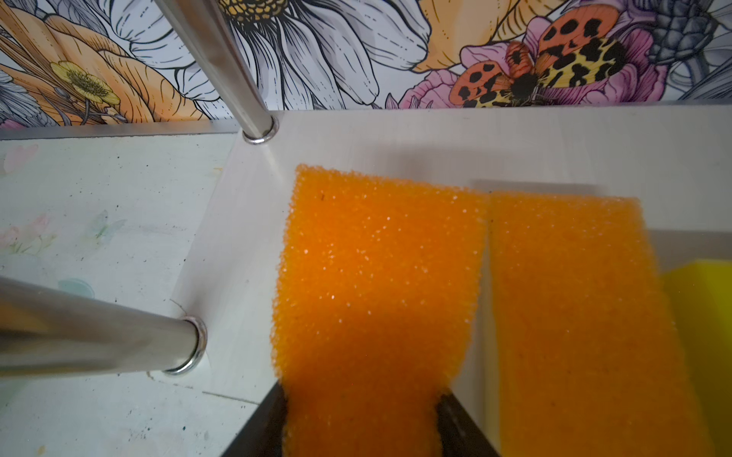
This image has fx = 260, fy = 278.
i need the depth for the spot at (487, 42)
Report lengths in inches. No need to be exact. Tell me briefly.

Roughly 10 in from the viewpoint.

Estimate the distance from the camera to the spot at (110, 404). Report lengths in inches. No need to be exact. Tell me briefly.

8 in.

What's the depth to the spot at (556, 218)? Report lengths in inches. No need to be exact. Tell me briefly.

Roughly 5 in.

